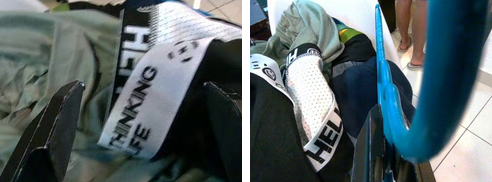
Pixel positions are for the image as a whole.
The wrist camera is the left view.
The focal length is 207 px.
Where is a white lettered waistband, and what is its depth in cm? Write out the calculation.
Pixel: (160, 84)
Opposite edges: (125, 152), (178, 42)
Apparent span = sqrt((178 - 125)**2 + (152 - 42)**2) = 122 px
Real span ~ 7.6 cm
Distance from the camera = focal length * real span / apparent span = 207 * 7.6 / 122 = 12.9 cm
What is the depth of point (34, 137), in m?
0.068
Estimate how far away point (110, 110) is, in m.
0.135
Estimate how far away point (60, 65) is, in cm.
17.5
